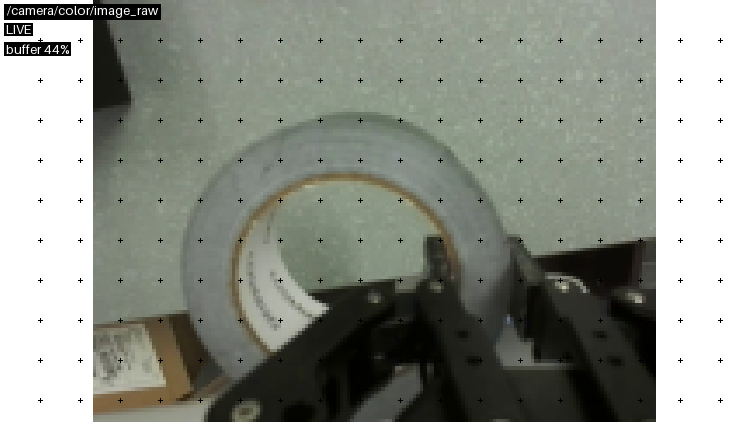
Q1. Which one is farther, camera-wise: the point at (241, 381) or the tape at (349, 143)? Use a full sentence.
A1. Between the tape at (349, 143) and the point at (241, 381), the one that lies farther from the camera is the tape at (349, 143).

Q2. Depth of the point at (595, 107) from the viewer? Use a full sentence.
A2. The z-distance from the camera to the point at (595, 107) is 12.2 in.

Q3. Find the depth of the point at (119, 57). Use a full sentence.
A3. Relative to the camera, the point at (119, 57) sits at a depth of 12.3 in.

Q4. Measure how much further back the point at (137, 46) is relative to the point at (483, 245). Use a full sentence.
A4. The extra depth of the point at (137, 46) over the point at (483, 245) is 6.4 in.

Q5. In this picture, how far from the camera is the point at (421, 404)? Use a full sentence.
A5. The distance from the camera to the point at (421, 404) is 3.4 in.

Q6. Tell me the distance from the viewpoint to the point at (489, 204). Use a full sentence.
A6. The z-distance from the camera to the point at (489, 204) is 5.8 in.

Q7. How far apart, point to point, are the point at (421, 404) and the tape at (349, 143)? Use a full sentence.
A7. The Euclidean distance from the point at (421, 404) to the tape at (349, 143) measures 3.3 in.

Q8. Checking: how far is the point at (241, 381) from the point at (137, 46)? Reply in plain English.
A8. Straight-line distance, the point at (241, 381) to the point at (137, 46): 11.7 in.

